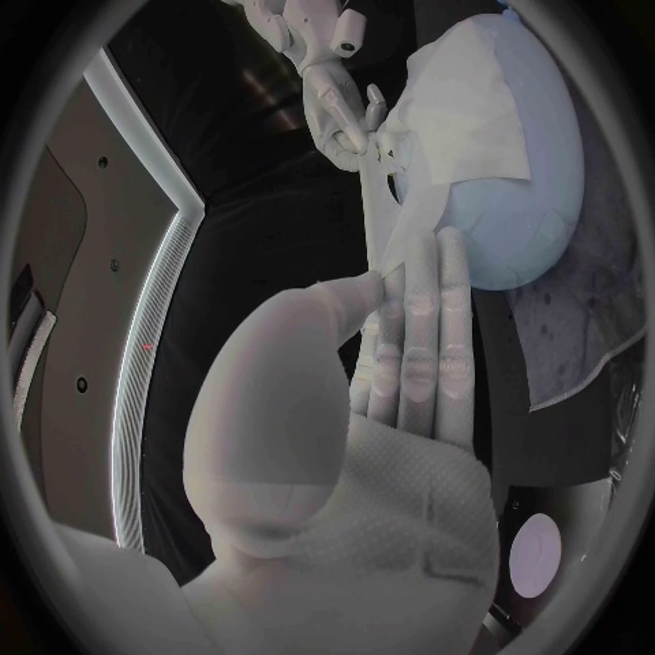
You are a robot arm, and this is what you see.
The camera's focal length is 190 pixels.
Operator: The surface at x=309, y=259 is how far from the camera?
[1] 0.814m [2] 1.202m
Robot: [1]
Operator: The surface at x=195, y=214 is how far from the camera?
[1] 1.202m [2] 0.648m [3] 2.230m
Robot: [1]
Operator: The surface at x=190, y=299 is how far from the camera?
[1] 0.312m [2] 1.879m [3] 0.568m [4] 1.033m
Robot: [4]
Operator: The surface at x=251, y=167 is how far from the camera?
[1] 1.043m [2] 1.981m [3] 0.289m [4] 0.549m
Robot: [1]
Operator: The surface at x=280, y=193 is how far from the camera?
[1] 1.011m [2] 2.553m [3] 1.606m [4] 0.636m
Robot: [1]
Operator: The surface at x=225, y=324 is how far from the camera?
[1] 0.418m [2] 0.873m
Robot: [2]
